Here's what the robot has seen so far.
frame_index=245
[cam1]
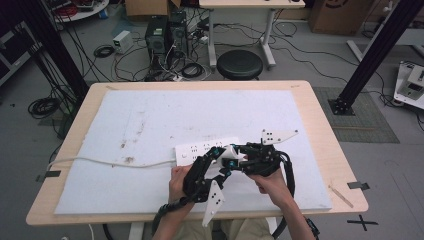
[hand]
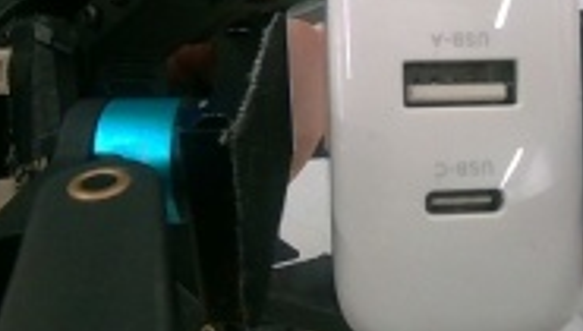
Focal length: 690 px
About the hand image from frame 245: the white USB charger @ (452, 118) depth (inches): 3.6
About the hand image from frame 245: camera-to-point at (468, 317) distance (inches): 3.7
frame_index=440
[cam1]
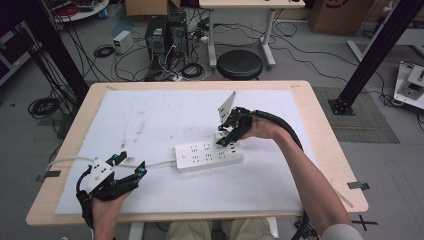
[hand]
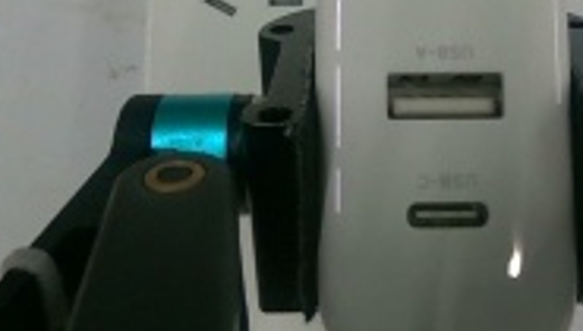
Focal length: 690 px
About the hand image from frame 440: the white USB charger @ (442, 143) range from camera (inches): 3.7
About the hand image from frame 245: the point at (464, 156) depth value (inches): 3.6
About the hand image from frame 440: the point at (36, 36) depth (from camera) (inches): 7.2
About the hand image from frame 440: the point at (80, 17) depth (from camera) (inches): 7.2
